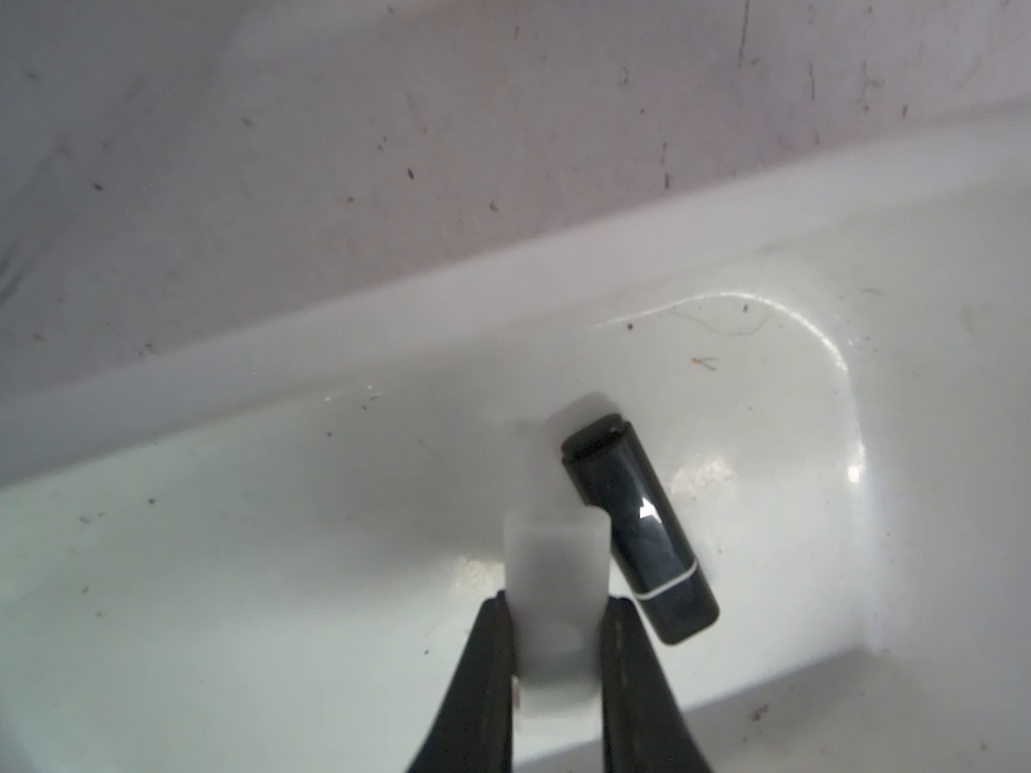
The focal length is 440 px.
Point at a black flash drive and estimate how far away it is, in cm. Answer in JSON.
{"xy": [639, 531], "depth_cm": 10.2}
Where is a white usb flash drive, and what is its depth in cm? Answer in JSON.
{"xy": [554, 551], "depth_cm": 8.7}
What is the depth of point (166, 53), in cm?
8.5
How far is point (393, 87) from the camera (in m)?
0.09
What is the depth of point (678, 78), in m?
0.09
